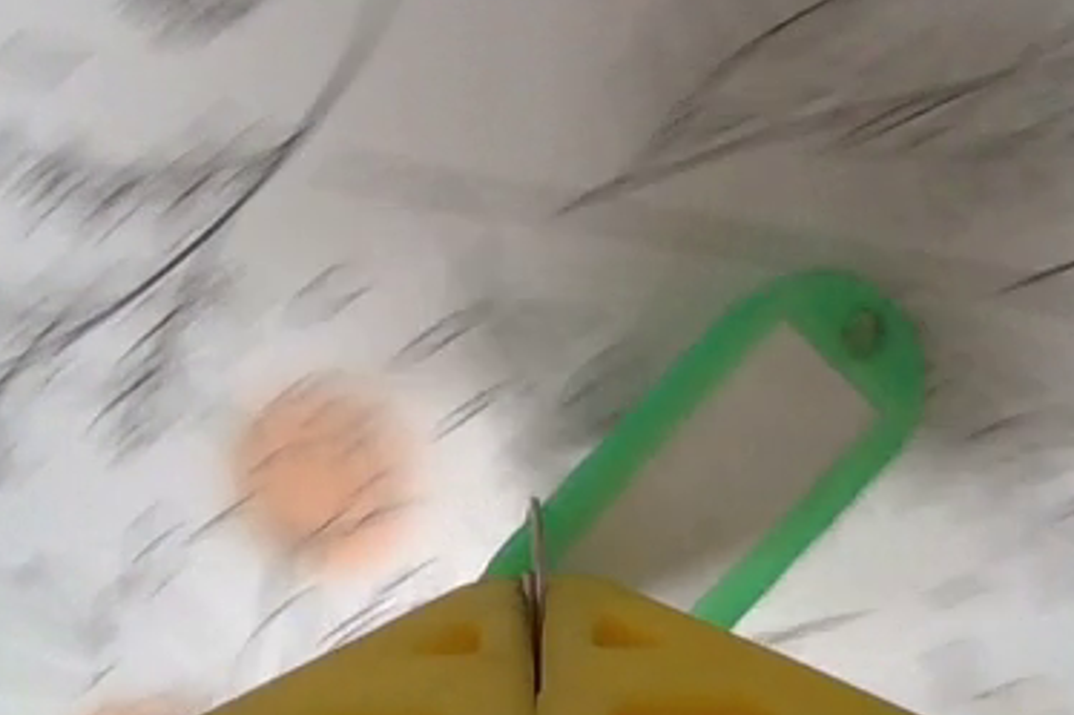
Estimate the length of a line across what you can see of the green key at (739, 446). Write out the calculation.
Real size ≈ 2.1 cm
Edge pixels: (664, 373), (825, 528)
Size in the image = sqrt((825 - 664)^2 + (528 - 373)^2) = 223 px
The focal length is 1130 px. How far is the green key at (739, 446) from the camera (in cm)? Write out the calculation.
Depth = focal length * real size / size in the image = 1130 * 2.1 / 223 = 10.6 cm
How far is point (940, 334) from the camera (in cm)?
10.2
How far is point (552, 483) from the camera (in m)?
0.12
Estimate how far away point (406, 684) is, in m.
0.07
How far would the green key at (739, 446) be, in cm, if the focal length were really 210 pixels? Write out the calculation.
Depth = focal length * real size / size in the image = 210 * 2.1 / 223 = 2.0 cm
